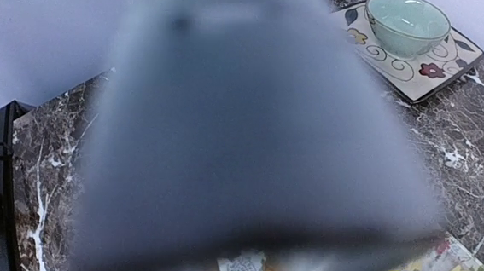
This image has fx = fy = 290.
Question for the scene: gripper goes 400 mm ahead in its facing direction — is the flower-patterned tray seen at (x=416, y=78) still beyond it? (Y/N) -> N
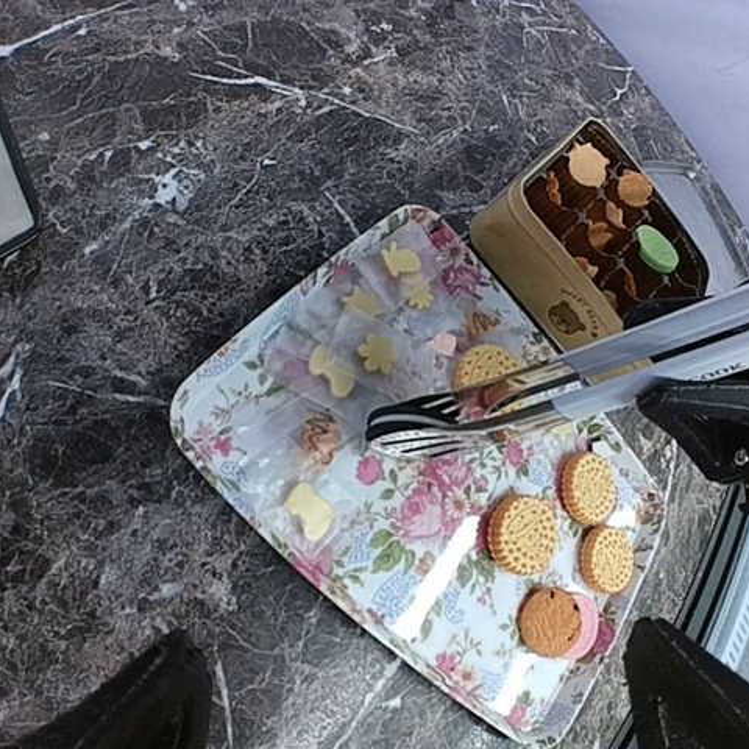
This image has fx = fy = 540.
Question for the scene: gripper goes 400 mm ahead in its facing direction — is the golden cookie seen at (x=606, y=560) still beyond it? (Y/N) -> N
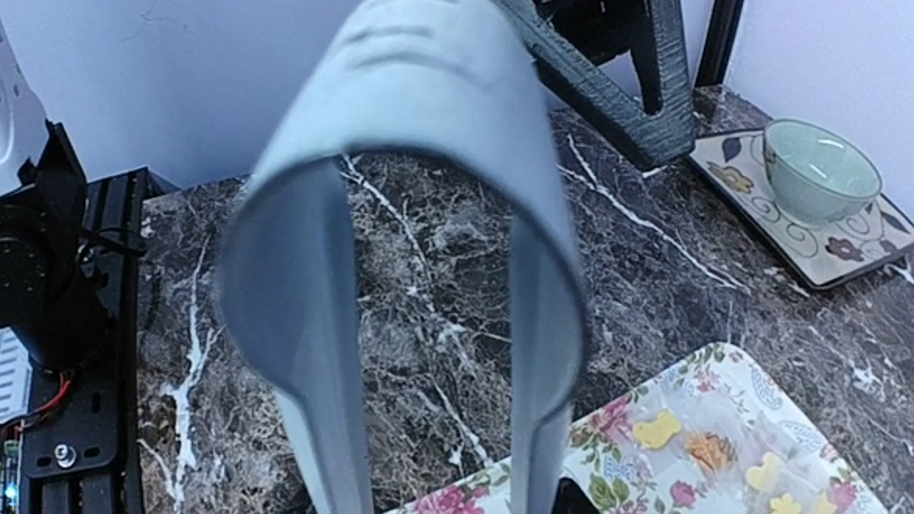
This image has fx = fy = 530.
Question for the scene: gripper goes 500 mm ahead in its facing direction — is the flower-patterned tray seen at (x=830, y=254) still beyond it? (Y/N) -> N
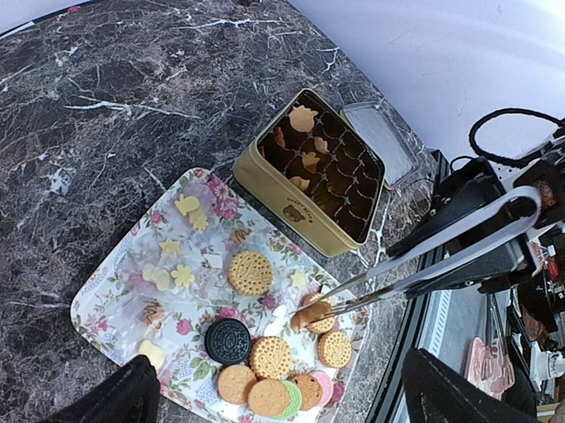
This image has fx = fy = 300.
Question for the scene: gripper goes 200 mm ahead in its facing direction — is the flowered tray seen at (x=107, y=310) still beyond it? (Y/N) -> N
